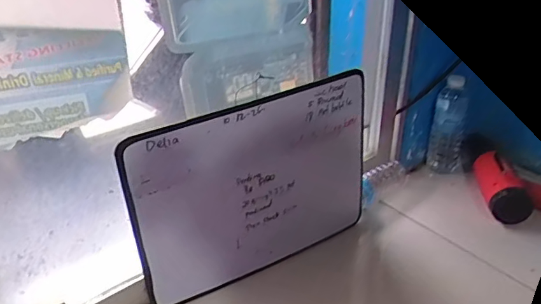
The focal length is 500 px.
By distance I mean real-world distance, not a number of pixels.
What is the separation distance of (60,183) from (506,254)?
28.43 inches

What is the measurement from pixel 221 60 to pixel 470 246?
0.548 meters

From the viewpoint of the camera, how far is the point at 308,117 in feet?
2.491

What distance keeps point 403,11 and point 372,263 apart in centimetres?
43.1

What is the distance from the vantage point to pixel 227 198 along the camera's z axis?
729 mm

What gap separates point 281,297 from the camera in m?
0.840

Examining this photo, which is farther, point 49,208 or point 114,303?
point 114,303

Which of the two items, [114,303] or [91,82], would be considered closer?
[91,82]

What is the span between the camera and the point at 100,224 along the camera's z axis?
651 millimetres

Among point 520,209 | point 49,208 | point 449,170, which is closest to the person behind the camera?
point 49,208

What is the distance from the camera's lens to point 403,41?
893 mm

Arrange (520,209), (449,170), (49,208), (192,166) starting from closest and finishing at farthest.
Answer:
(49,208) < (192,166) < (520,209) < (449,170)

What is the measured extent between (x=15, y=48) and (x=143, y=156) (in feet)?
0.642

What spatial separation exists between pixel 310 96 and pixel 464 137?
44.8 cm

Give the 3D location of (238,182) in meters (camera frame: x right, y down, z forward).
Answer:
(-0.046, 0.044, 0.725)

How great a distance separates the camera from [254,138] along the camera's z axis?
2.390 ft

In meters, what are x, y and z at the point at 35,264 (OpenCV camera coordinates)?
(-0.288, 0.138, 0.613)

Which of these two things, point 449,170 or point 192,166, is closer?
point 192,166

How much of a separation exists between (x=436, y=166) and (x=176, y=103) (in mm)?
612

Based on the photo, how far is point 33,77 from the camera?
1.719 feet

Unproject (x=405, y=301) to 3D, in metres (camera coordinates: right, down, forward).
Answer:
(0.235, 0.260, 0.874)

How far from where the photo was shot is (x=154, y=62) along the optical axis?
1.994 feet

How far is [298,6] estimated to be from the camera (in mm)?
717
